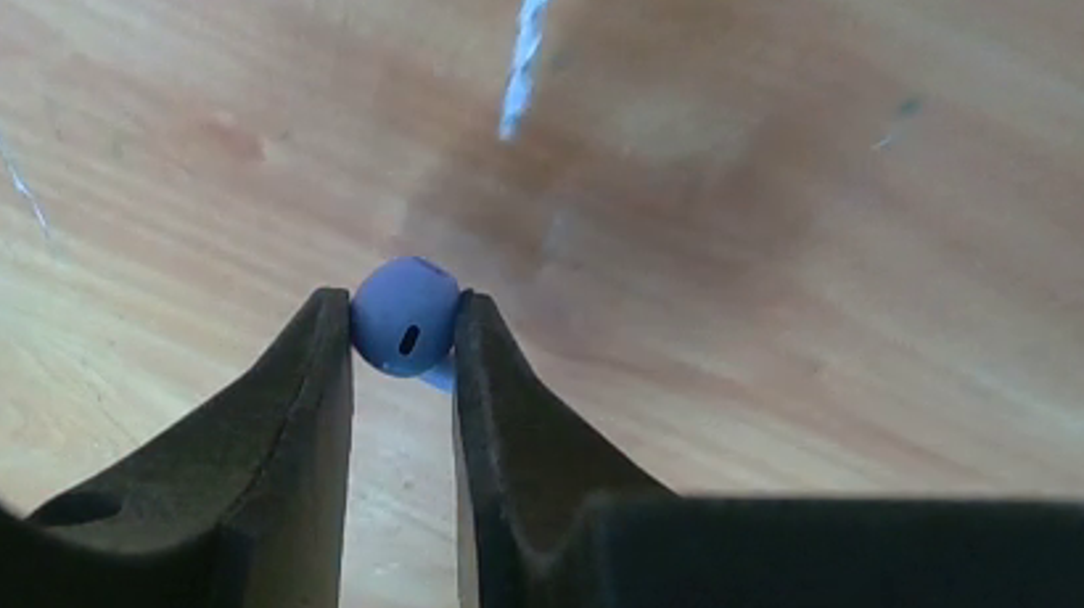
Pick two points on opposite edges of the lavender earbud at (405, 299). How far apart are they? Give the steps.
Real size ≈ 1.7 cm
Opposite edges: (399, 378), (409, 256)
Size in pixels = √((409 − 399)² + (378 − 256)²) = 122 px
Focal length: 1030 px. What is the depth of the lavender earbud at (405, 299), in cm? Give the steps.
Depth = focal length × real size / size in pixels = 1030 × 1.7 / 122 = 14.4 cm
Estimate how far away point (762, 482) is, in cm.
17.9
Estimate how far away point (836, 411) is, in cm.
16.6
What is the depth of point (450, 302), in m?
0.144
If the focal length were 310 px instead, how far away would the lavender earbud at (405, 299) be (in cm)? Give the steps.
Depth = focal length × real size / size in pixels = 310 × 1.7 / 122 = 4.3 cm
